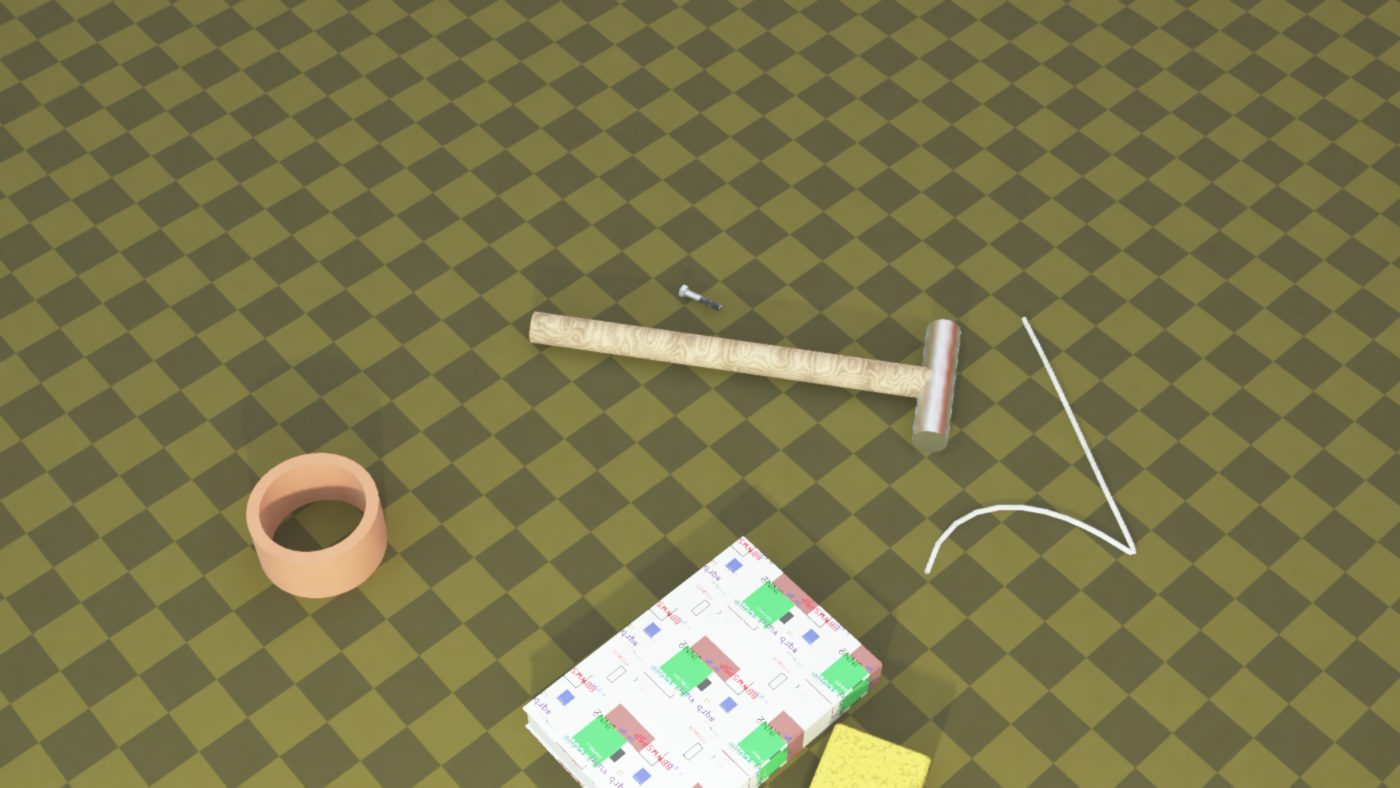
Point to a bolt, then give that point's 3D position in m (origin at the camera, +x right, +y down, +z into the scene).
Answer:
(699,298), at (0.000, -0.077, 1.488)

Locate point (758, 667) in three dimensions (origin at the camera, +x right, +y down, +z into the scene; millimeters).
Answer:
(40, 187, 1264)

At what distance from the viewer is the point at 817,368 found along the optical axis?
4.679ft

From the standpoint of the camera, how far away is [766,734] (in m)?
1.23

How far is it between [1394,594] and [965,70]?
0.60m

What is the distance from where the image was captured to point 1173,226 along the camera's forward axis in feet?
5.08

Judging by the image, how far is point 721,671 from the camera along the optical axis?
4.141 feet

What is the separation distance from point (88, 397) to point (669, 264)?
0.47m

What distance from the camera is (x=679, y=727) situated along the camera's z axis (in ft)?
4.06

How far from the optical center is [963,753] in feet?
4.12

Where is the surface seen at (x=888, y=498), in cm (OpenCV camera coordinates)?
(14.1, 7.8, 138.1)

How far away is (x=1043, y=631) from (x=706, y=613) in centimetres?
24.1

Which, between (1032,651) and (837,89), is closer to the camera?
(1032,651)

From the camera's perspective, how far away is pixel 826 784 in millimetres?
1199

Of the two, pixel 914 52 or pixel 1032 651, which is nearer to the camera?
pixel 1032 651

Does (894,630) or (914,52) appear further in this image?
(914,52)

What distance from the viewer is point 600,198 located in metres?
1.56

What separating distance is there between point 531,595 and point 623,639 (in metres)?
0.09
